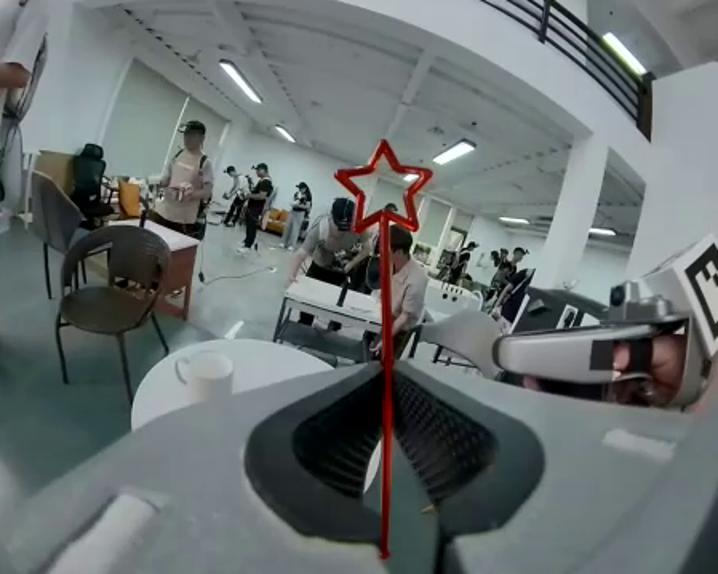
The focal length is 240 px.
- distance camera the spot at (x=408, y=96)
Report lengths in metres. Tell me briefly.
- About 2.01 metres.
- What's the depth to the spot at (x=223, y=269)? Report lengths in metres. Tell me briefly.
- Estimated at 3.33 metres.
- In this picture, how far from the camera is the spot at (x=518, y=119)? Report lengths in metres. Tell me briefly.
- Estimated at 1.83 metres.
